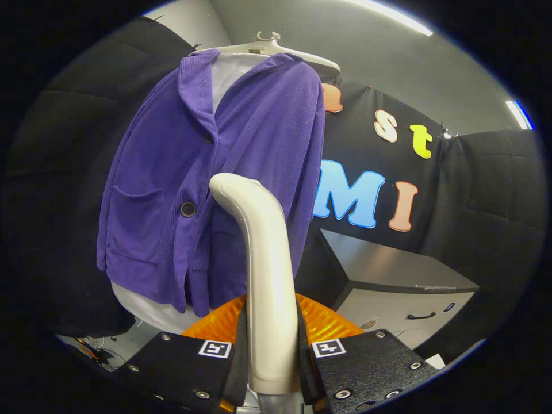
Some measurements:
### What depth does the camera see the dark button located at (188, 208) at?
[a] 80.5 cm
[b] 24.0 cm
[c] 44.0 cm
[b] 24.0 cm

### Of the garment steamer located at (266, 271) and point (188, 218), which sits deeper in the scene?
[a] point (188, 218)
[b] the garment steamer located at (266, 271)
[a] point (188, 218)

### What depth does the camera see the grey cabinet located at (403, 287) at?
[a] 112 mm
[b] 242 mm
[b] 242 mm

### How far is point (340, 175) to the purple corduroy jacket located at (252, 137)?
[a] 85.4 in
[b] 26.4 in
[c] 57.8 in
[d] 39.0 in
[b] 26.4 in

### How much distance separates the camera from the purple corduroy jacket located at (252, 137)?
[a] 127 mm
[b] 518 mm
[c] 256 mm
[c] 256 mm

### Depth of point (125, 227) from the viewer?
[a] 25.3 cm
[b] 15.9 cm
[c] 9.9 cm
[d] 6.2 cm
[a] 25.3 cm

